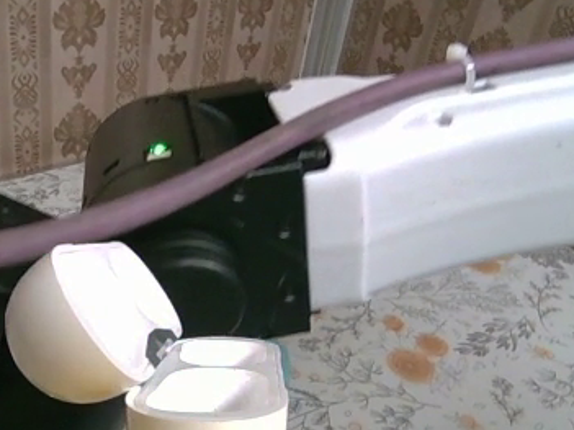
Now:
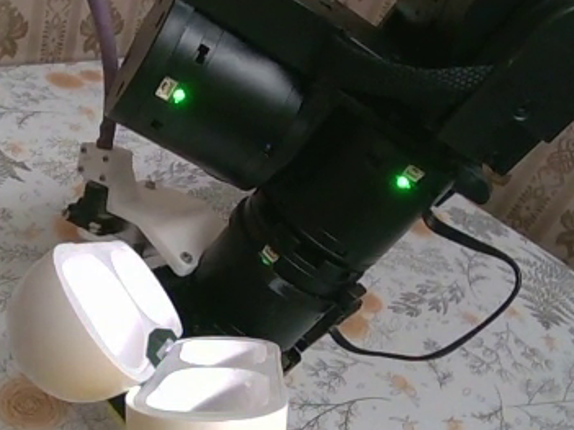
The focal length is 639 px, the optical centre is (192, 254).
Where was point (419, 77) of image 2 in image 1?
moved
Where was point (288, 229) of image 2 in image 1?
moved
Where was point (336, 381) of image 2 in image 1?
[403, 426]
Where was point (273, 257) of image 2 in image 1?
moved
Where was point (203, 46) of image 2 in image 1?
moved
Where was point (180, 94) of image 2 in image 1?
moved
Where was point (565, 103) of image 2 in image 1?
moved
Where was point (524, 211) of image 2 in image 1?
out of view
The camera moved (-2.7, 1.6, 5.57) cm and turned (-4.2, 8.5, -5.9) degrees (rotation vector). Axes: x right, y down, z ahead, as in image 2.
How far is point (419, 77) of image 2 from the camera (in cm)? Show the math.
Same point in image 1: it moved, so can't triangulate
Estimated depth ≈ 19.4 cm
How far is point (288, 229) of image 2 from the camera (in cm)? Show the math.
Same point in image 1: it moved, so can't triangulate
Estimated depth ≈ 24.5 cm
